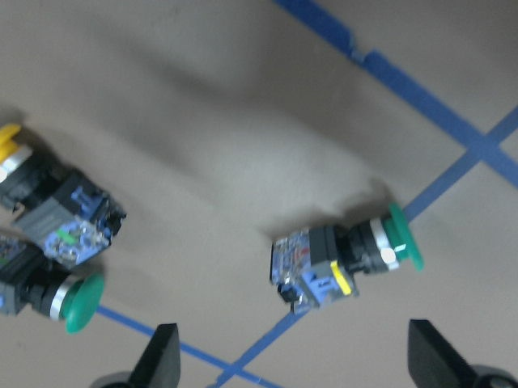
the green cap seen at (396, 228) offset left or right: right by 0.057 m
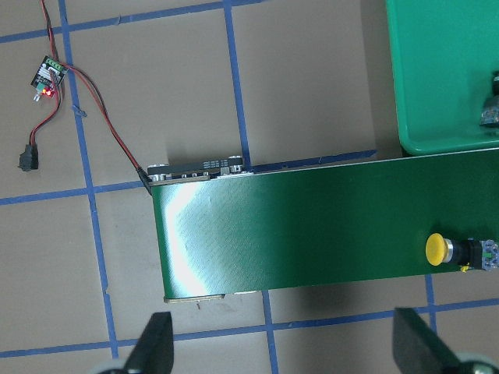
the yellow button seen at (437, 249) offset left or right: right by 0.208 m
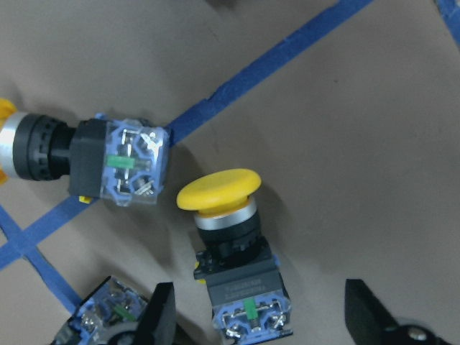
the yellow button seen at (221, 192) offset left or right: left by 0.017 m
